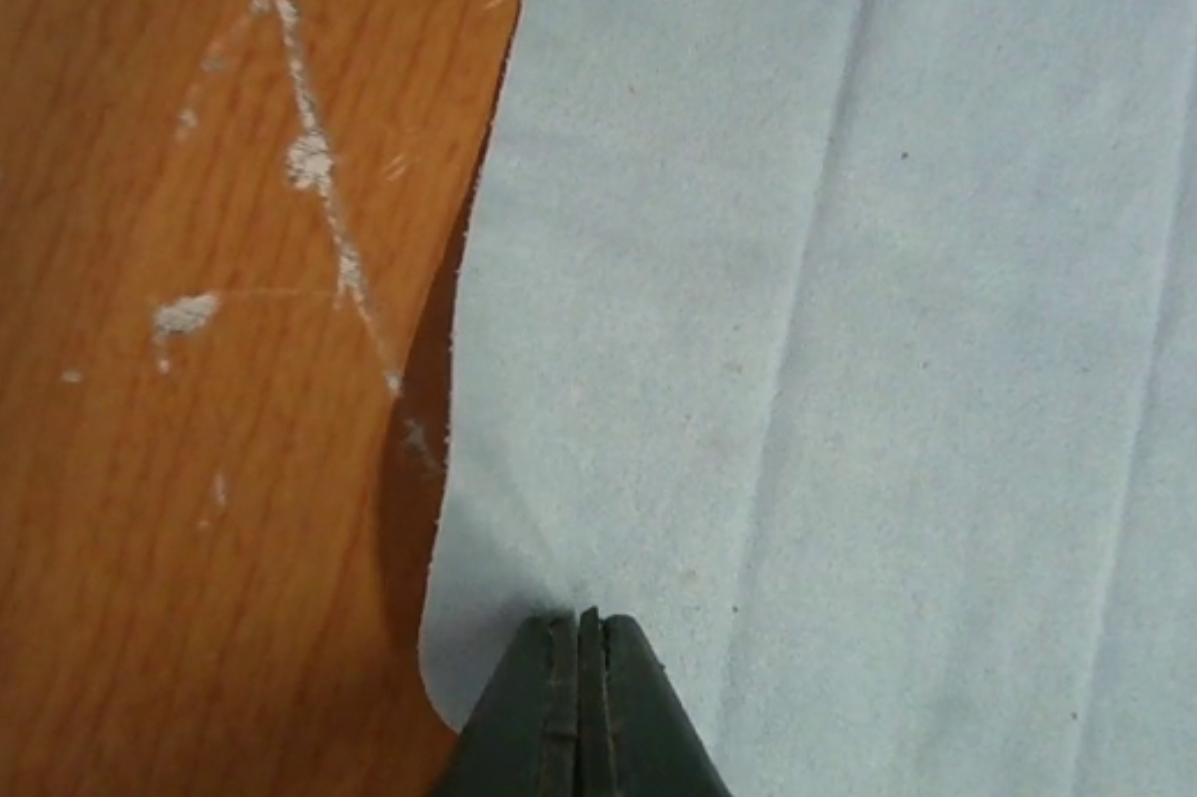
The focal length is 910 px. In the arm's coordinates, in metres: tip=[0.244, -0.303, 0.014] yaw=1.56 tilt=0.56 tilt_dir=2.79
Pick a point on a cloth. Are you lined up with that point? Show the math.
Cloth: at (881, 329)
Where the gripper would land: (575, 673)
Offset right in the picture ≈ 0.040 m
Offset up in the picture ≈ 0.037 m
Picture right, in the arm's axes = (cos(yaw), sin(yaw)) = (cos(1.56), sin(1.56)) = (0.011, 1.000)
Picture up, in the arm's axes = (-sin(yaw), cos(yaw)) = (-1.000, 0.011)
Move = offset right · picture right + offset up · picture up = 0.040 · (0.011, 1.000) + 0.037 · (-1.000, 0.011) = (-0.037, 0.040) m
New position = tip + move = (0.244, -0.303) + (-0.037, 0.040) = (0.207, -0.263) m
Distance to move = √((-0.037)² + 0.040²) = 0.054 m
Lined up (within 0.02 m)? 0.054 ≥ 0.02, so no
